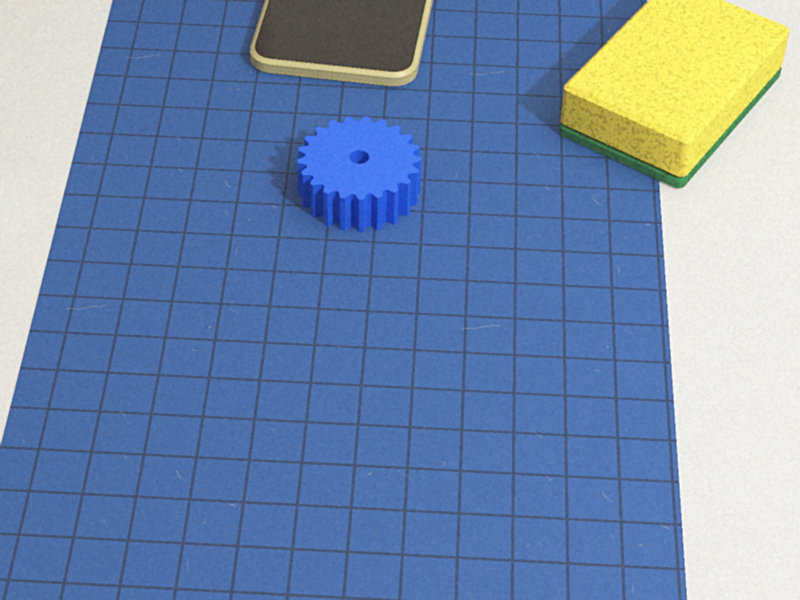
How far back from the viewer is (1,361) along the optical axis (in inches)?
28.90

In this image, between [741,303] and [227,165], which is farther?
[227,165]

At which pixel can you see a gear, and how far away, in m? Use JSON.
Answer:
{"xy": [359, 174], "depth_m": 0.784}

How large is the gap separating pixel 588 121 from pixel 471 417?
165 millimetres

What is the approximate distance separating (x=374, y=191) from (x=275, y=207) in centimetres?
4.7

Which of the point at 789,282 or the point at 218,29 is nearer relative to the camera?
the point at 789,282

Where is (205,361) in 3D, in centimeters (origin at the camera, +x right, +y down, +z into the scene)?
(-7.6, 2.4, 73.6)

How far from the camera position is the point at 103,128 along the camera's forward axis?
0.83 m

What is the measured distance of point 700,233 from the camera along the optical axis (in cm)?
79.1

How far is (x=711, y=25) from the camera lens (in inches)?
33.11

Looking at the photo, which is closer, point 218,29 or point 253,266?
point 253,266

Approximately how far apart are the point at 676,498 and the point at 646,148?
0.580 feet

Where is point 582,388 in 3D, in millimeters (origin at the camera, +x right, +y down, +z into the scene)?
(71, 34, 730)

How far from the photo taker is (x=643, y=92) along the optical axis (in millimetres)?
808

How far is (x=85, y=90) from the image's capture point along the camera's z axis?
0.85m

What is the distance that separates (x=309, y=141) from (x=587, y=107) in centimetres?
12.1

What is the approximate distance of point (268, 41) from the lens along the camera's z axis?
860 millimetres

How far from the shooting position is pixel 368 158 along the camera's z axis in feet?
2.61
